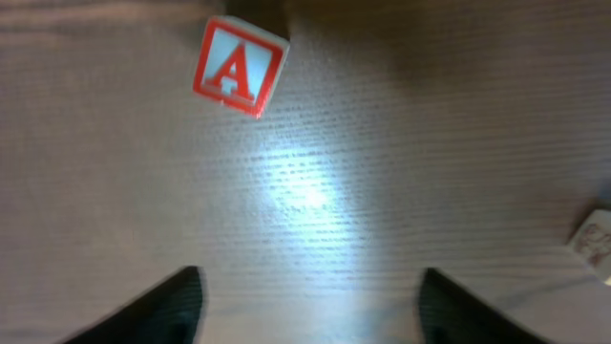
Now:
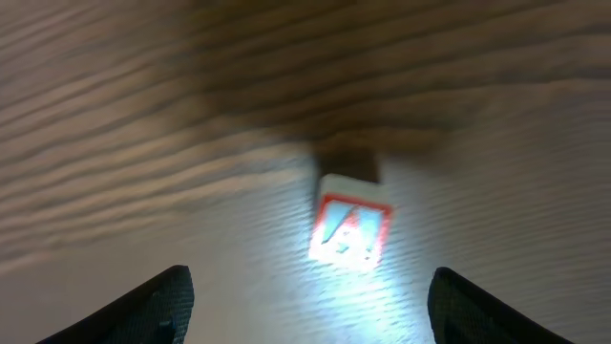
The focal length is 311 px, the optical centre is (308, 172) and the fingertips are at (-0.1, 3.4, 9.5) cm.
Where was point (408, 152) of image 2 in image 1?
[320, 8]
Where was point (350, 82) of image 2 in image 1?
out of view
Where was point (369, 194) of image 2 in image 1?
[263, 34]
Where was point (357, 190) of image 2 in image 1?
[251, 28]
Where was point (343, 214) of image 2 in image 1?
[230, 47]
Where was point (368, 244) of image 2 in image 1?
[255, 87]
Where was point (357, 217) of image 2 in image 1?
[245, 54]
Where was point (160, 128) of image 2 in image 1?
out of view
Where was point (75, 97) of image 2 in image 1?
out of view
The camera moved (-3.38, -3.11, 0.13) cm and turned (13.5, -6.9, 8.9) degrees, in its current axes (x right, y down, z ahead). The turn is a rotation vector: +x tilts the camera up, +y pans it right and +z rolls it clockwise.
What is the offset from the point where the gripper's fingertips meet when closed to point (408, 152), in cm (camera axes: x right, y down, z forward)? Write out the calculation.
In image 1: (320, 8)
Lens distortion: small
With the camera's turn undone = (320, 8) rotated by (-13.5, 6.9, -8.9) degrees = (337, 89)
Disparity in x = 337 - 408 = -71 px
Pixels from centre = 337 - 308 = 29 px
Depth = (focal length × move right - pixels from centre × move ahead) / disparity = (311 × (-3.38) - 29 × 0.13) / (-71) = (-1051.18 - 3.77) / (-71) = -1054.95 / (-71) = 14.9 cm
Right of the camera = (x - centre x) × depth / focal length = (408 - 308) × 14.9 / 311 = 4.8 cm
Down from the camera = (y - centre y) × depth / focal length = (152 - 172) × 14.9 / 311 = -1.0 cm
From the fingertips = (right, down, depth) - fingertips = (4.8, -1.0, 14.9) - (-0.1, 3.4, 9.5) = (4.9, -4.4, 5.4) cm
Between the fingers? no
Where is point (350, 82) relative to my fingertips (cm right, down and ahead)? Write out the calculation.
In image 1: out of view, so can't triangulate
Depth ≈ 14.4 cm
Right of the camera = (x - centre x) × depth / focal length = (350 - 308) × 14.4 / 311 = 1.9 cm
Down from the camera = (y - centre y) × depth / focal length = (82 - 172) × 14.4 / 311 = -4.2 cm
From the fingertips = (right, down, depth) - fingertips = (1.9, -4.2, 14.4) - (-0.1, 3.4, 9.5) = (2.0, -7.6, 4.9) cm
Between the fingers? no
